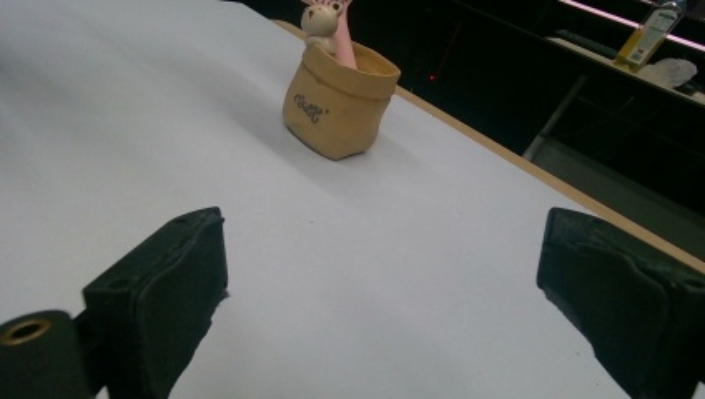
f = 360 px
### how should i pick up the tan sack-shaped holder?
grip it gently around the sides and keep it upright so the things inside don't tip out.

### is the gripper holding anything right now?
no, the jaws are open and there's nothing between them.

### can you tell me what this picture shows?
an open dark gripper over a white tabletop, with a tan sack-shaped holder containing something pink and a little white figure near the far edge, and a bottle of yellowish liquid in the dark background.

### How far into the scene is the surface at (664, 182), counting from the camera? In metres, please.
Roughly 1.4 m.

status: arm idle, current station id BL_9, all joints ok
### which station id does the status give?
the station id is BL_9.

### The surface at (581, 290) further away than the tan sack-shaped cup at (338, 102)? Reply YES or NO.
NO

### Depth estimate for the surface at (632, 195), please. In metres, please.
Roughly 1.4 m.

